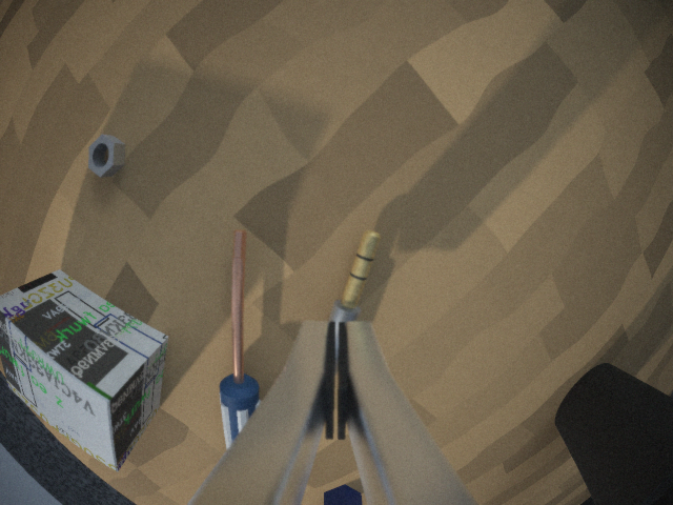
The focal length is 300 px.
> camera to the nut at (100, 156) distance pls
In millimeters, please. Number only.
99
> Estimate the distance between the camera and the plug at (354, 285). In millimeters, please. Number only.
108
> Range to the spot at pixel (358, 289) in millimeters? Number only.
109
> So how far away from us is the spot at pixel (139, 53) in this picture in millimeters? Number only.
92
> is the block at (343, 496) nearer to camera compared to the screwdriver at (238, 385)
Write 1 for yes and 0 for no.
0
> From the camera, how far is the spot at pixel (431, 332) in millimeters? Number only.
123
